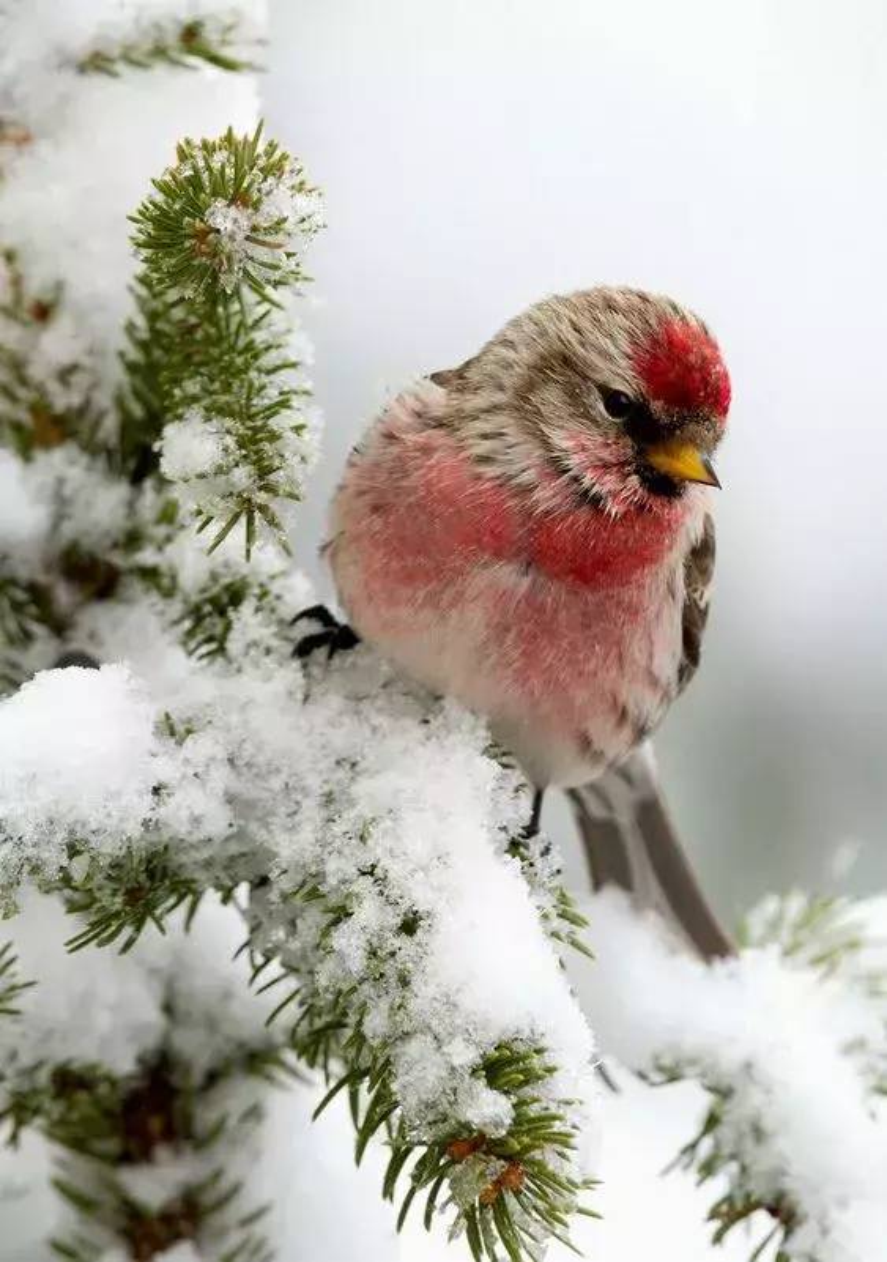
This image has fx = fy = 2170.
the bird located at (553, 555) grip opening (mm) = 66
